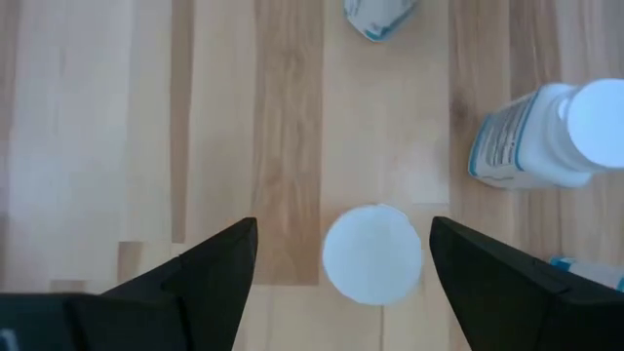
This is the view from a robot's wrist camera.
Question: How far away does the round white cap seen at (371,248) sit from the point where this was shot in inches? No need to be exact.
Answer: 6

